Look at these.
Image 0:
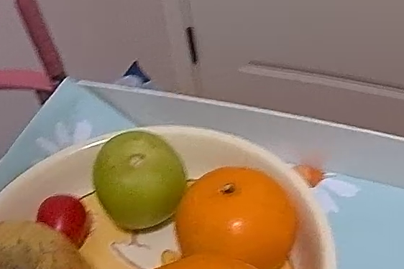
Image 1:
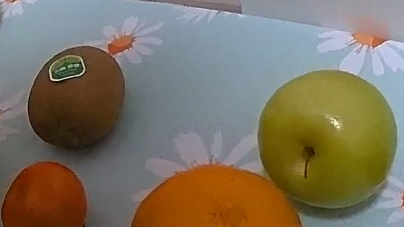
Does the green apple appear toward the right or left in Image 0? left
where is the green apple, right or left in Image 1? right
